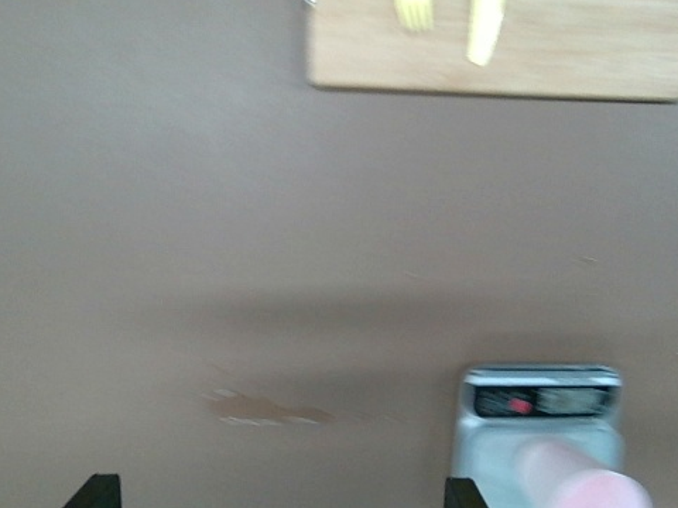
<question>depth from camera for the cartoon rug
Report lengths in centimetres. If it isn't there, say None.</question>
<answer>None</answer>
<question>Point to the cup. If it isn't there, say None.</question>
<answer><584, 504></answer>
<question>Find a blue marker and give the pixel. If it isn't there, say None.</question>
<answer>None</answer>
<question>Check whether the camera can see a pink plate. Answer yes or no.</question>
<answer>No</answer>
